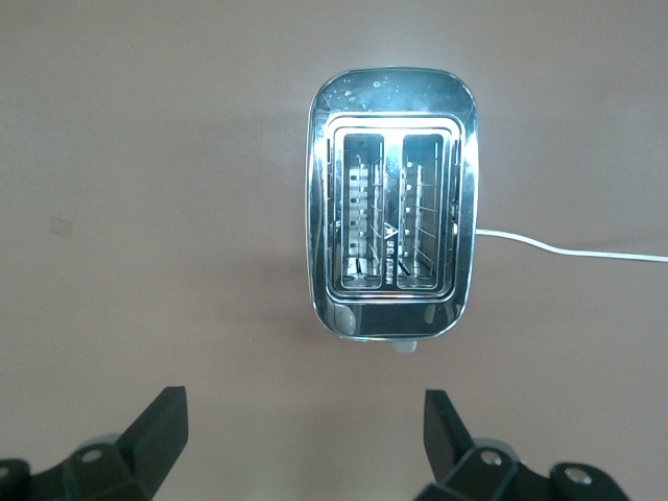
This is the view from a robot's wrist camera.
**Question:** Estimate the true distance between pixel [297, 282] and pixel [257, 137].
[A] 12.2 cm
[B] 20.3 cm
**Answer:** [B]

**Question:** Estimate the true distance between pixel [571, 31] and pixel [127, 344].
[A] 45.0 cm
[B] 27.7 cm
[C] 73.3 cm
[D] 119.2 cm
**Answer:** [C]

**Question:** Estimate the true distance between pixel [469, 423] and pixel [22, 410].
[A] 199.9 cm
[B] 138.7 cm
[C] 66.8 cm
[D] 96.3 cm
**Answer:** [C]

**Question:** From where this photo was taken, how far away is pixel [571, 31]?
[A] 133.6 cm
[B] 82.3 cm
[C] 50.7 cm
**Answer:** [C]

